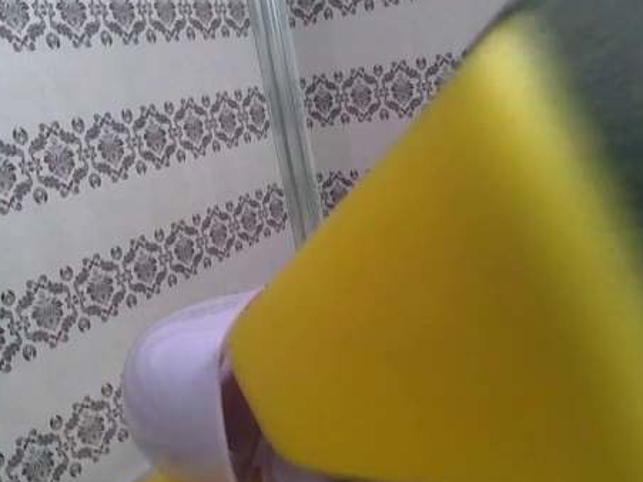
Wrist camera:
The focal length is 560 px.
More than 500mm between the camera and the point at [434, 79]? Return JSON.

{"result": true}

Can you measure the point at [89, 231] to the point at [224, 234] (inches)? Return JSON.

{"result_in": 7.5}

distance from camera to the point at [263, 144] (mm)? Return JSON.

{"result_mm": 792}

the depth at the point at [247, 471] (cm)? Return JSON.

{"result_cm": 6.4}

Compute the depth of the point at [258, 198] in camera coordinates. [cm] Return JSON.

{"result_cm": 78.8}

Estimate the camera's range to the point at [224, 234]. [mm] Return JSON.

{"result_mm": 733}

